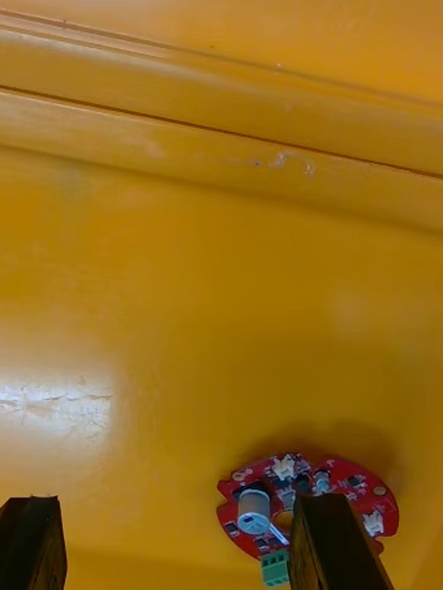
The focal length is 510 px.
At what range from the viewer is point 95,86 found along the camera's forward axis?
133 millimetres

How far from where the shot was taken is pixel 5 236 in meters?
0.213

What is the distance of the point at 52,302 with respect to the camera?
22.8cm

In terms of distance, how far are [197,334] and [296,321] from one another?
4.6 centimetres

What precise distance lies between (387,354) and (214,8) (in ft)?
0.555

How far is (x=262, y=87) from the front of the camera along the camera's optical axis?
0.450 ft

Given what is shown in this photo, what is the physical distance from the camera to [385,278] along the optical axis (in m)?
0.232

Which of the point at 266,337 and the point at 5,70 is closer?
the point at 5,70

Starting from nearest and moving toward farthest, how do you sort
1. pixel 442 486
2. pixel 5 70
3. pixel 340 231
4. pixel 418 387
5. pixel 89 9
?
pixel 5 70
pixel 89 9
pixel 340 231
pixel 418 387
pixel 442 486

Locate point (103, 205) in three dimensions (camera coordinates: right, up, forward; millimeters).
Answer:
(-49, 38, 210)

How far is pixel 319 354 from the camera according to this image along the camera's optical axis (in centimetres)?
24.7

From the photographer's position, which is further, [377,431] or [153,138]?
[377,431]

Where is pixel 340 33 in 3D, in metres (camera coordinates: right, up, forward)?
(0.045, 0.098, 0.190)

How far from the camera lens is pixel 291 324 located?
239 mm

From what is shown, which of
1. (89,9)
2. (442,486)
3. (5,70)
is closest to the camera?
(5,70)

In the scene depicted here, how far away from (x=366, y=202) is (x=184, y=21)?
9.9 cm

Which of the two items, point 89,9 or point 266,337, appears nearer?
point 89,9

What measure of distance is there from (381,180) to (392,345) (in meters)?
0.119

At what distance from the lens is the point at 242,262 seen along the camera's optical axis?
8.86 inches

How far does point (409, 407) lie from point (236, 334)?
9.6cm

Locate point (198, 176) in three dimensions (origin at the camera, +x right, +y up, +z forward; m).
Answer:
(-0.007, 0.034, 0.146)

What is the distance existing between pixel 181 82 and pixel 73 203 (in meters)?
0.093

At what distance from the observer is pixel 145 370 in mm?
245
